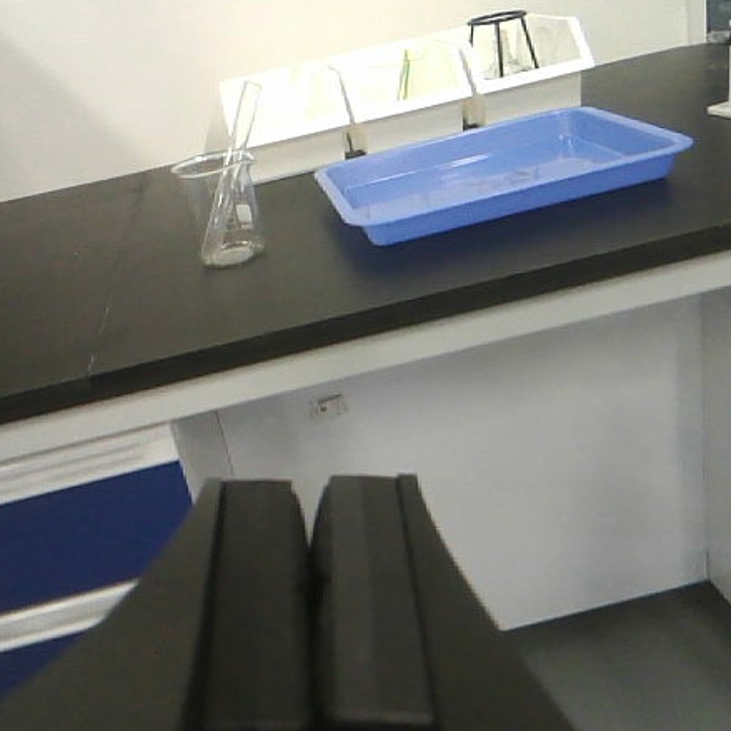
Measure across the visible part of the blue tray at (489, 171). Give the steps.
Physical size ≈ 32.3 cm
Edge pixels: (339, 209), (662, 129)
Size in the image = √((662 − 339)² + (209 − 129)²) = 333 px
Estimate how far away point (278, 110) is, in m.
1.23
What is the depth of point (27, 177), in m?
1.29
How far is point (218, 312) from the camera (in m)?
0.69
